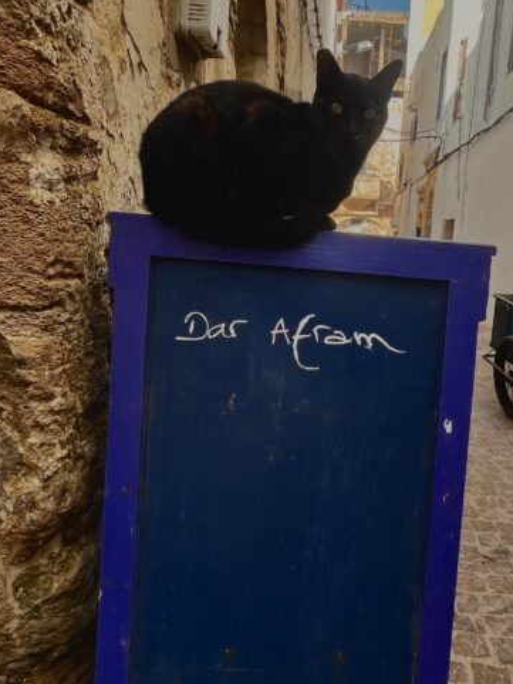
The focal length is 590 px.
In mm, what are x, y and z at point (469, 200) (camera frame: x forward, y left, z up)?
(14978, -5444, 3488)

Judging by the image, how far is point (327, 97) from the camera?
5.53 ft

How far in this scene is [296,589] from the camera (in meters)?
1.33

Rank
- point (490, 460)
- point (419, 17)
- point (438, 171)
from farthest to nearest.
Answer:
point (419, 17) → point (438, 171) → point (490, 460)

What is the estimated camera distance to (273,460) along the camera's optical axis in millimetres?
1315

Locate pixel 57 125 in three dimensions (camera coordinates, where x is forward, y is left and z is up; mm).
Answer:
(1381, 418, 455)

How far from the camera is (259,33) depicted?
234 inches

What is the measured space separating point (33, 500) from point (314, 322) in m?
0.75

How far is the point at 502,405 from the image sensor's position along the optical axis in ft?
19.8

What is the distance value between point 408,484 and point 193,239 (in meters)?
0.72

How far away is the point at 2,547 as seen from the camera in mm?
1372

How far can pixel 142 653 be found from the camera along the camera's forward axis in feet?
4.43

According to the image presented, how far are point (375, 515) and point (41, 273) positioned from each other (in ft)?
2.98

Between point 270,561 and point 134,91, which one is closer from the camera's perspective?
point 270,561

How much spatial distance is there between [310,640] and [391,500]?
15.5 inches

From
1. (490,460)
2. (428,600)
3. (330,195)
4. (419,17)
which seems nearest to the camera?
(428,600)

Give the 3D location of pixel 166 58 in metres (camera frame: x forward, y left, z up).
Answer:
(2.42, 0.32, 1.06)

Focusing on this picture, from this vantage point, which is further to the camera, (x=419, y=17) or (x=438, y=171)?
(x=419, y=17)

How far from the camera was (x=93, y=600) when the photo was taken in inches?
61.7

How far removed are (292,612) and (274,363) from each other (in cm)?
59

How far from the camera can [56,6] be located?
1356 mm

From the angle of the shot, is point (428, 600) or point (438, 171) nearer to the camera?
point (428, 600)

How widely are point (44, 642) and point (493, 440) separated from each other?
470 centimetres
